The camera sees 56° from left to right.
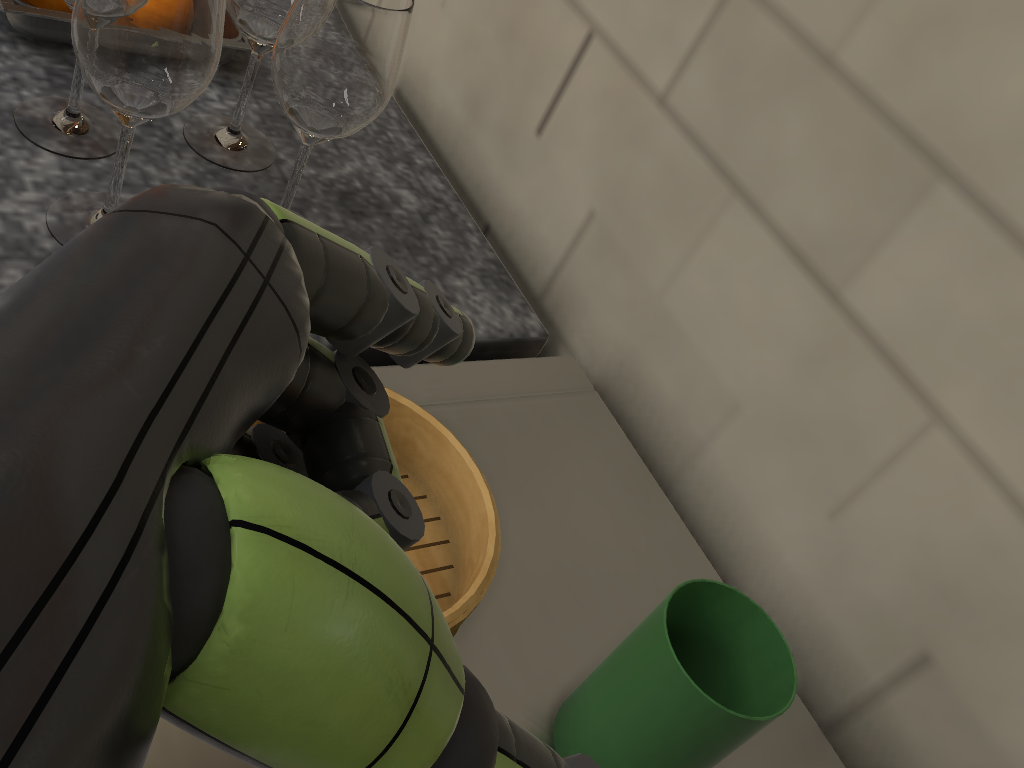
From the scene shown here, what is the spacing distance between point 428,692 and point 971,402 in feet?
1.65

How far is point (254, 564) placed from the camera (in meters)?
0.10

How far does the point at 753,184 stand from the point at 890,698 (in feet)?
1.11

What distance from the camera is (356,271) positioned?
165 millimetres

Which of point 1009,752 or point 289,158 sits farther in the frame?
point 289,158

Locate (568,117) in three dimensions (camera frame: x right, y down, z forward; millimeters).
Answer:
(46, -218, 784)

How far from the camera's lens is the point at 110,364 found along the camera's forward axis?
0.10 meters

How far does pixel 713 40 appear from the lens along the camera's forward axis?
663 mm

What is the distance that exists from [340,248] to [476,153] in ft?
2.45

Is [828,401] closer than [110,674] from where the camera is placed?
No

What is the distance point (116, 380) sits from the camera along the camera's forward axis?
95mm

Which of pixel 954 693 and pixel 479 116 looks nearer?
pixel 954 693

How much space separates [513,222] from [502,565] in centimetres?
37.9

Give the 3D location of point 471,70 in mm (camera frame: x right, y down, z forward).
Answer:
(-37, -289, 883)

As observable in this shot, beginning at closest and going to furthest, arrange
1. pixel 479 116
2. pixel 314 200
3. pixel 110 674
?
pixel 110 674 → pixel 314 200 → pixel 479 116

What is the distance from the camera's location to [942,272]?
546 mm

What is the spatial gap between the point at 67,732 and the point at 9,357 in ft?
0.12

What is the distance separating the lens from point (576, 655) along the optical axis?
0.54 metres

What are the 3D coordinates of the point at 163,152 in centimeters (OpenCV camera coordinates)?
(-26.3, -17.5, 72.5)

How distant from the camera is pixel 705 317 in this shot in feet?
2.24

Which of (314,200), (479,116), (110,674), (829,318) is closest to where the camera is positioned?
(110,674)

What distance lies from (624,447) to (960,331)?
241 millimetres

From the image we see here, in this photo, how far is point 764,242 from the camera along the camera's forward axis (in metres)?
0.64
